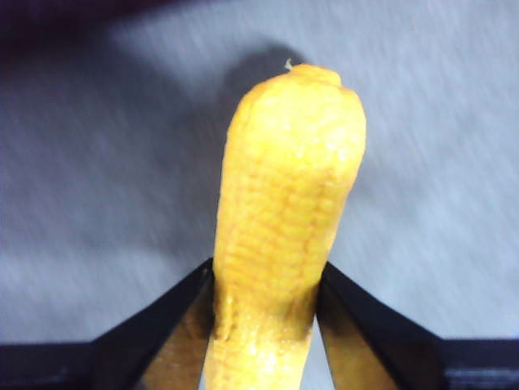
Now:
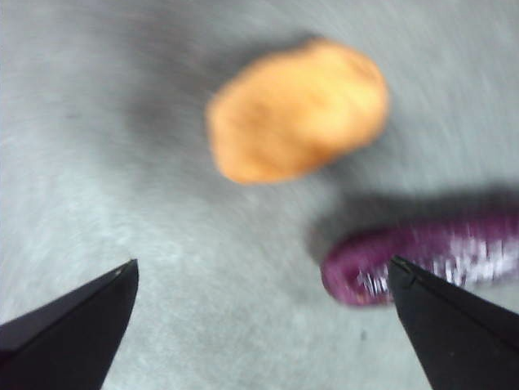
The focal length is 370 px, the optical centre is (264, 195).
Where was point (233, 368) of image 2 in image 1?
out of view
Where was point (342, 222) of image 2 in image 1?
out of view
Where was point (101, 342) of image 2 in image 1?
on the gripper
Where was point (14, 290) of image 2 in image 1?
out of view
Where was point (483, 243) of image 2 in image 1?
out of view
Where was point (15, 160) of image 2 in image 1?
out of view
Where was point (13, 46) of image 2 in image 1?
out of view
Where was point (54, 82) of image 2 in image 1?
out of view
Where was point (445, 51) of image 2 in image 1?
out of view
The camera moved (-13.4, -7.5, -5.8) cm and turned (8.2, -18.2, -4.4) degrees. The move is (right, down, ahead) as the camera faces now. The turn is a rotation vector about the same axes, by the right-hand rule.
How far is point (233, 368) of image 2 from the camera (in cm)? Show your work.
In image 1: out of view, so can't triangulate
Depth ≈ 25.2 cm
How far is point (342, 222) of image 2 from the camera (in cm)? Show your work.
In image 1: out of view, so can't triangulate
Depth ≈ 22.3 cm
